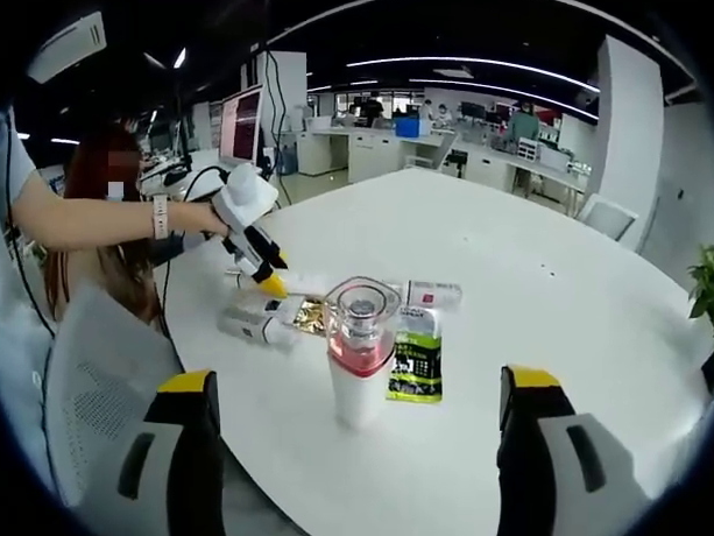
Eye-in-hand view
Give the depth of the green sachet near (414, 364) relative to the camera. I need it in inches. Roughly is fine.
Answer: 11
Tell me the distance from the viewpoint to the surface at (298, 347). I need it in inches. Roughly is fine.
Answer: 12
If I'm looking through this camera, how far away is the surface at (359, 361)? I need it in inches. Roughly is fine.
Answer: 6
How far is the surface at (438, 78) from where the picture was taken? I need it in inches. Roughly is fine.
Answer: 160
